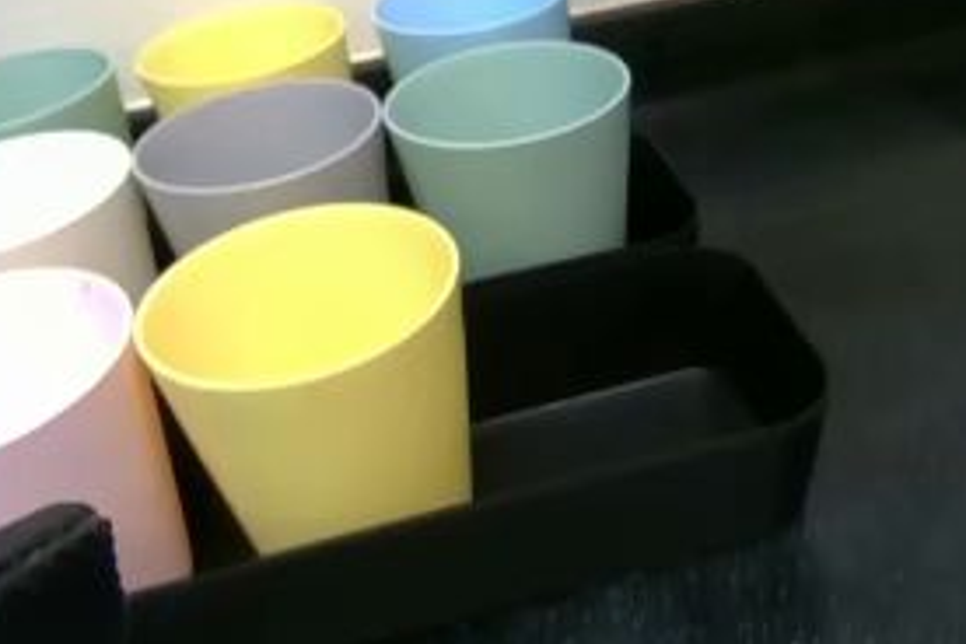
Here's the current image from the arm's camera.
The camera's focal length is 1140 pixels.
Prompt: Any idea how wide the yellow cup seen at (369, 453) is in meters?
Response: Roughly 0.063 m.

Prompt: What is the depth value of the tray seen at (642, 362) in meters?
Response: Roughly 0.349 m.

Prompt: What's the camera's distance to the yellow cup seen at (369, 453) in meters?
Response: Roughly 0.249 m.

